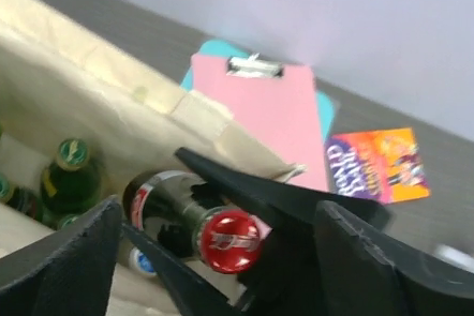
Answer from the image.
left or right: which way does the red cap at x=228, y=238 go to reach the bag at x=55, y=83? Left
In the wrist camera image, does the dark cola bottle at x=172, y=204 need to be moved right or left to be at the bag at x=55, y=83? Left
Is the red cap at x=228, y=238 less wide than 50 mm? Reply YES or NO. YES
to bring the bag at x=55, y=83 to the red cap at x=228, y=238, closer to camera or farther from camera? Closer
